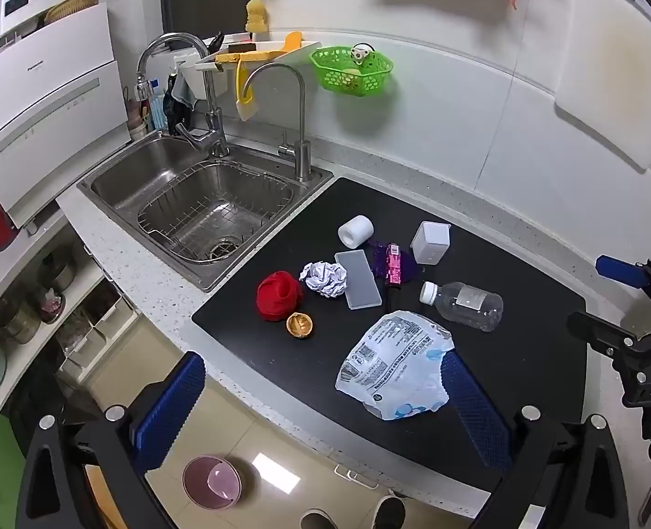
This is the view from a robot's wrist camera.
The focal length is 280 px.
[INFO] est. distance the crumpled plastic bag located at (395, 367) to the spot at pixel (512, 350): 22.1 cm
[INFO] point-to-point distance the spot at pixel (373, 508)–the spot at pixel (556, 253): 105.5 cm
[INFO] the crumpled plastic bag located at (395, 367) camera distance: 31.6 cm
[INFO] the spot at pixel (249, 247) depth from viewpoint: 47.6 cm
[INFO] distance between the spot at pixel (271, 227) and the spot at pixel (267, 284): 17.6 cm
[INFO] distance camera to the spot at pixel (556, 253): 47.4 cm
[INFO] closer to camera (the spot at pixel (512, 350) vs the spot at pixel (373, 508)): the spot at pixel (512, 350)
